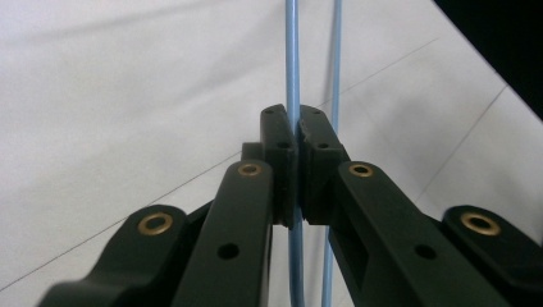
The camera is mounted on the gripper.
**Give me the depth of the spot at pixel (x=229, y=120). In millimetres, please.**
151 mm

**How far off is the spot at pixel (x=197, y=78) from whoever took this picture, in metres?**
0.154 m

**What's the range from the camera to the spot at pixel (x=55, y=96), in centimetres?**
11.8 cm

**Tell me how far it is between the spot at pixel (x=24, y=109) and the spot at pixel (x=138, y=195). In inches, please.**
2.2 in

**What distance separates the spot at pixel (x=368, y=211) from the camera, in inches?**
2.5 in

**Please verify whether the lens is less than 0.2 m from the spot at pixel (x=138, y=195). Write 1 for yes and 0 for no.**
1

